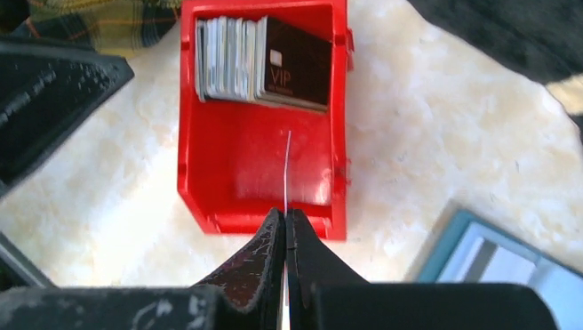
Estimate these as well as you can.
- Does the spot at (531,40) appear deeper in the image than the spot at (466,138)? Yes or no?
= No.
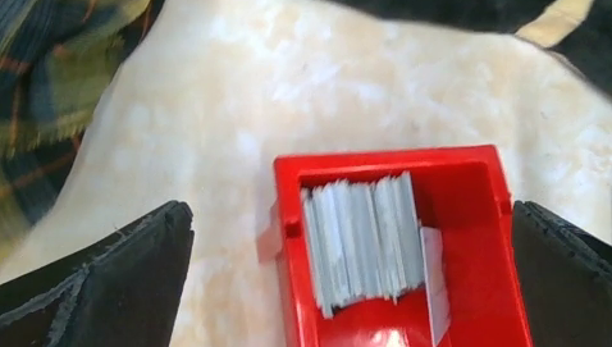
- Does the spot at (380,91) appear deeper in the image than the spot at (516,314)? Yes or no?
= Yes.
